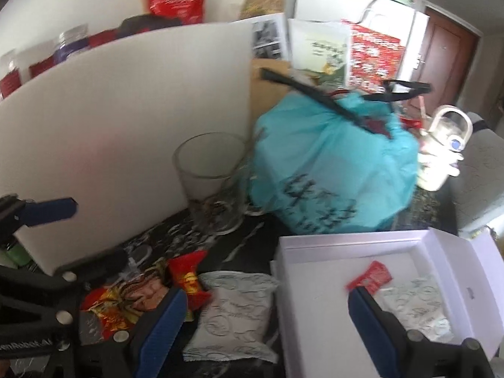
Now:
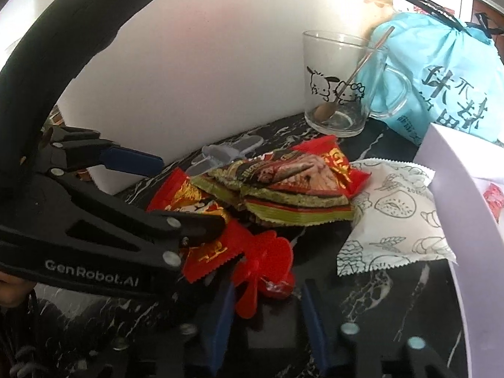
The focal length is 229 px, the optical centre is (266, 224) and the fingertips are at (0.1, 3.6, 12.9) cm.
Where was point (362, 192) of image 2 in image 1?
[206, 305]
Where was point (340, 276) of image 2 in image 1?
[185, 361]
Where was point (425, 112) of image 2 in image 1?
[288, 216]
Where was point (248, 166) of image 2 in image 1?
[125, 287]
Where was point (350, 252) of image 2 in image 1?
[189, 350]
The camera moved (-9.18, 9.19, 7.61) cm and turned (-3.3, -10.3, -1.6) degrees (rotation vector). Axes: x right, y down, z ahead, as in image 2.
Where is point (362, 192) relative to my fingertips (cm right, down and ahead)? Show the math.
Same point in image 1: (206, 305)
Lens distortion: too large to triangulate
Estimated depth ≈ 15.3 cm
Right of the camera ≈ 6.9 cm
Down from the camera ≈ -2.3 cm
From the fingertips = (right, down, depth) - fingertips = (6.9, -2.3, 15.3) - (0.1, 3.6, 12.9) = (6.8, -5.9, 2.4) cm
Between the fingers? no
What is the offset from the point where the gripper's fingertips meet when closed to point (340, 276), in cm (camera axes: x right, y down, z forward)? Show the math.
Same point in image 1: (185, 361)
Lens distortion: too large to triangulate
Estimated depth ≈ 14.5 cm
Right of the camera ≈ 4.9 cm
Down from the camera ≈ 3.4 cm
From the fingertips = (right, down, depth) - fingertips = (4.9, 3.4, 14.5) - (0.1, 3.6, 12.9) = (4.8, -0.2, 1.6) cm
Between the fingers? no
